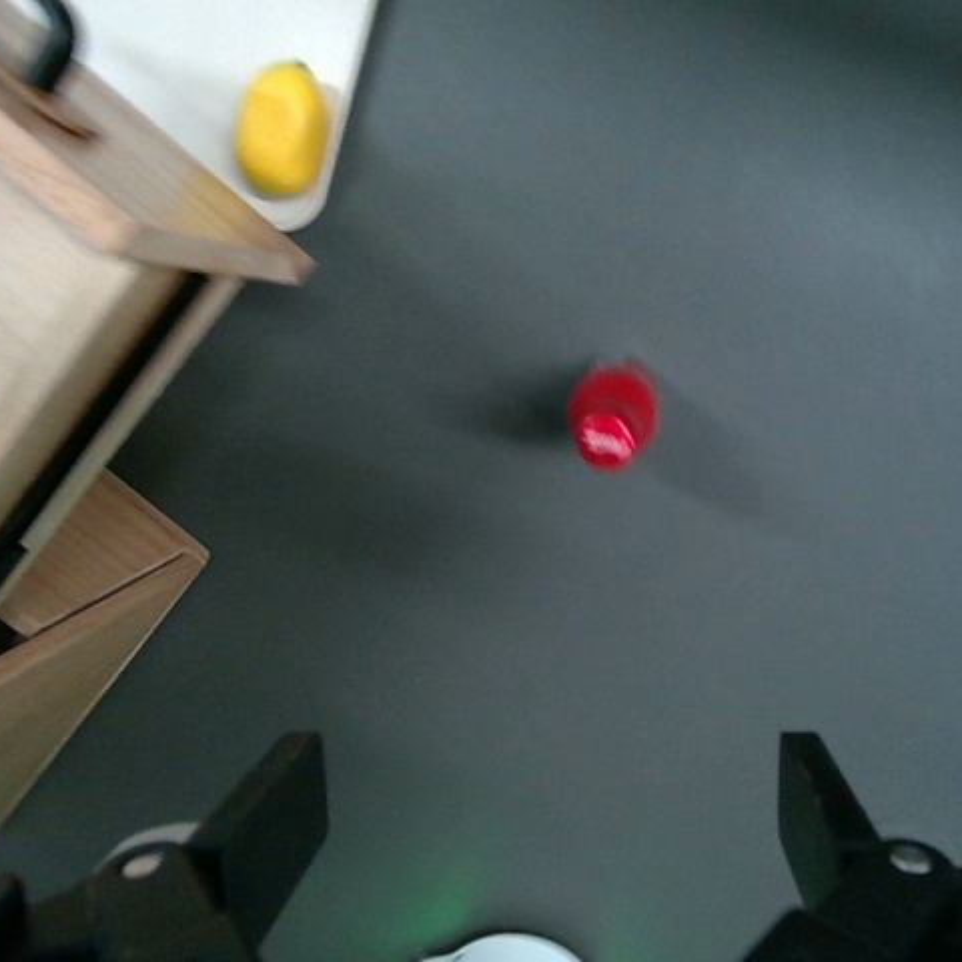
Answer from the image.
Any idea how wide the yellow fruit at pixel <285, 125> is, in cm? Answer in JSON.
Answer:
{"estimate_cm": 5.8}
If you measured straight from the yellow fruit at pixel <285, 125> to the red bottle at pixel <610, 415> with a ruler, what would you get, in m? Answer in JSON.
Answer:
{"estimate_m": 0.295}
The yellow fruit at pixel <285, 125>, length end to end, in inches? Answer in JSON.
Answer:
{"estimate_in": 3.2}
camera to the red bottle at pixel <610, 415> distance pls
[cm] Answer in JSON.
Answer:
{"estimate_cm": 39.0}
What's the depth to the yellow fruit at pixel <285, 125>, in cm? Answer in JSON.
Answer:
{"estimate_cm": 48.5}
